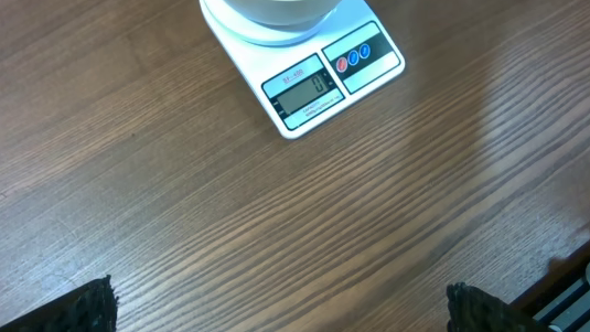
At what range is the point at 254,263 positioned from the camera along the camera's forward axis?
336 millimetres

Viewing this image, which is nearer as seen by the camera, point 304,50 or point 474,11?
point 304,50

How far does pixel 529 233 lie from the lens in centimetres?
36.5

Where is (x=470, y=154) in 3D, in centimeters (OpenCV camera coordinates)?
(18.3, -1.1, 37.6)

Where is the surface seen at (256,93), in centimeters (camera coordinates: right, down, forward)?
(-3.8, -7.1, 34.9)

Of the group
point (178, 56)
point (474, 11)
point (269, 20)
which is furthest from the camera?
point (474, 11)

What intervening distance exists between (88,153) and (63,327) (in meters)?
0.314

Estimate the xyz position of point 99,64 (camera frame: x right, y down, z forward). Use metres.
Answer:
(-0.200, -0.104, 0.364)

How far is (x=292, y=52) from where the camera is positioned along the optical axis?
357 millimetres

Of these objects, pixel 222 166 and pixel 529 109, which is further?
pixel 529 109

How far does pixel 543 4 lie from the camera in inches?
16.68

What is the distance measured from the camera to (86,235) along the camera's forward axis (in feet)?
1.075

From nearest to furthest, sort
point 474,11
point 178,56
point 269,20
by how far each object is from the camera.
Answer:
point 269,20
point 178,56
point 474,11

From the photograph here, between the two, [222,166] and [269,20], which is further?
[222,166]

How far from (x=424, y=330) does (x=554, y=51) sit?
0.344m

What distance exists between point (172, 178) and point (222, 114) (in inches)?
3.17

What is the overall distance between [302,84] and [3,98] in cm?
29.7

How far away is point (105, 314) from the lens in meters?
0.089

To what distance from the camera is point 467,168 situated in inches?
14.69

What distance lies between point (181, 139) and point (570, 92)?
1.402ft

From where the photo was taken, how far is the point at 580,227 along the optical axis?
0.370m

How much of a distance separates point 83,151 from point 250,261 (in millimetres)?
195

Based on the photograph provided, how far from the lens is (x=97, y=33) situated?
14.60 inches
